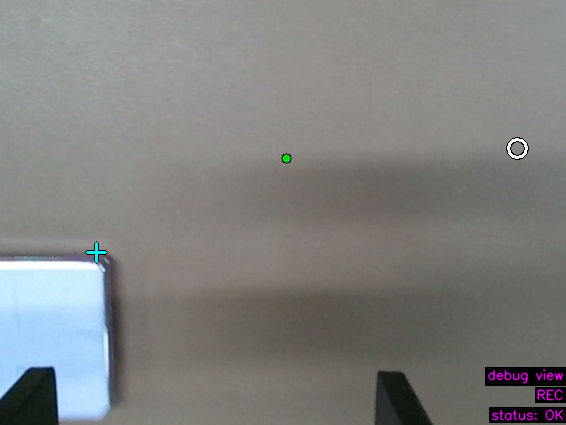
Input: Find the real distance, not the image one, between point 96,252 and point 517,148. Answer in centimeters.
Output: 22.3
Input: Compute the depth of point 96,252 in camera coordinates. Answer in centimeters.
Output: 28.1
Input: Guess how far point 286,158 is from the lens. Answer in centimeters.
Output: 27.5
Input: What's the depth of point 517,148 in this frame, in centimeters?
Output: 27.9
